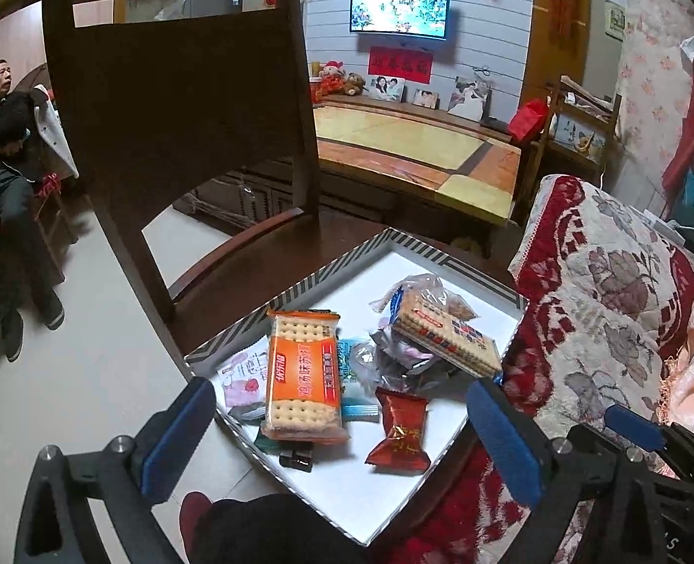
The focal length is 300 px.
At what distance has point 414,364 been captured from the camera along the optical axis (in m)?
0.24

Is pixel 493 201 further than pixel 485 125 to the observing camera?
No

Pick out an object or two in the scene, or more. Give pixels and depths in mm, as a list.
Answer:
- red candy wrapper (402, 431): 213 mm
- blue-edged cracker pack (443, 340): 240 mm
- striped box (340, 262): 375 mm
- low table (414, 145): 863 mm
- orange cracker pack (303, 377): 229 mm

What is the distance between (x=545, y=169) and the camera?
3.971ft

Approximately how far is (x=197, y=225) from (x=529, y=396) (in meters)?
1.39

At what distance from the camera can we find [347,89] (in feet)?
6.53

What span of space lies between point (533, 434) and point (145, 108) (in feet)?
1.29

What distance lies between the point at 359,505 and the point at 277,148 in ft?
1.51

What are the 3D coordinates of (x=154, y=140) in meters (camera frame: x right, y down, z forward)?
(-0.212, -0.160, 0.261)

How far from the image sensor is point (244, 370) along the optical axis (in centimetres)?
25.9

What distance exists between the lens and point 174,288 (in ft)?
1.21

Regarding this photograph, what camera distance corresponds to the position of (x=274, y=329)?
25.6 centimetres

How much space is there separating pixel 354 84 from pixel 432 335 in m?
2.32

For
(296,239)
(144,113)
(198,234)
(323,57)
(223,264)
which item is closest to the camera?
(144,113)

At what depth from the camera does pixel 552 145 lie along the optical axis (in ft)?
3.68

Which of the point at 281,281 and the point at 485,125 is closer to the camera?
the point at 281,281

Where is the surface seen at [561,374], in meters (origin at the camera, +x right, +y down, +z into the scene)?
(0.274, 0.114, 0.301)

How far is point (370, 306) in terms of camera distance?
14.22 inches
